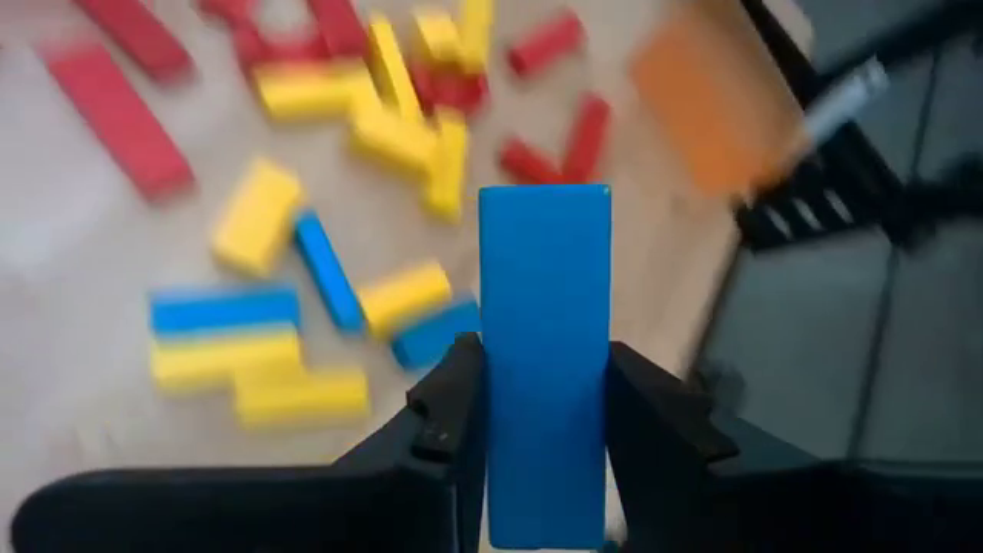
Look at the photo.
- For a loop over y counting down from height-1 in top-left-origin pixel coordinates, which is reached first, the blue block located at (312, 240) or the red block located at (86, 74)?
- the blue block
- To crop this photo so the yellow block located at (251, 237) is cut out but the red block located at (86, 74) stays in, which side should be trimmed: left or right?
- right
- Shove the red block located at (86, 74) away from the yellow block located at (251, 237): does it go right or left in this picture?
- left
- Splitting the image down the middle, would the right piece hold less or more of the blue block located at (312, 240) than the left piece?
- less
